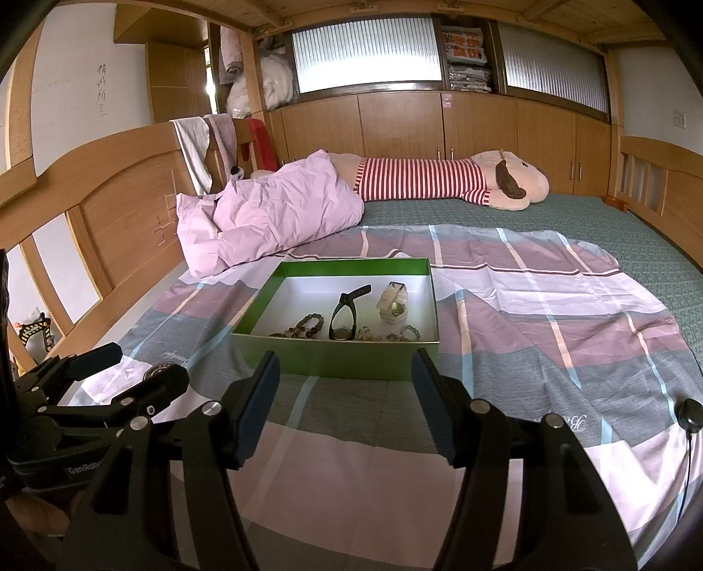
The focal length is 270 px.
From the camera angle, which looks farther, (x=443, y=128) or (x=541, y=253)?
(x=443, y=128)

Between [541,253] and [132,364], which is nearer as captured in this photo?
[132,364]

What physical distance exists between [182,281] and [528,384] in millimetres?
805

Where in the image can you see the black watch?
[345, 314]

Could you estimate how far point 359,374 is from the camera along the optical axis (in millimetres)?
342

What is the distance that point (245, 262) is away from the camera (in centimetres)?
67.9

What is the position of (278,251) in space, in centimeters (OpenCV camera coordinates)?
(-18.5, -9.3, 70.6)

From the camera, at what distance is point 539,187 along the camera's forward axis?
2.725 ft

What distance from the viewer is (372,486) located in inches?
8.76

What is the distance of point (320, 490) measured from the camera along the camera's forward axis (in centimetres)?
22.3

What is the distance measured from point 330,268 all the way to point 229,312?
225 millimetres

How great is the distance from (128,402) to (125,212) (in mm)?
665

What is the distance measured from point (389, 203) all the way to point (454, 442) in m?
1.021

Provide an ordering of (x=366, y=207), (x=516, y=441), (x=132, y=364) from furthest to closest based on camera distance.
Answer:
1. (x=366, y=207)
2. (x=132, y=364)
3. (x=516, y=441)

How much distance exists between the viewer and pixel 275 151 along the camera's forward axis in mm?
1229

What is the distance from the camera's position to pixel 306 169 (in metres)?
0.803

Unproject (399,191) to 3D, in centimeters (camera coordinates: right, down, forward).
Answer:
(20.3, -37.0, 100.3)

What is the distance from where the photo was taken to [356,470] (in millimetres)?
241
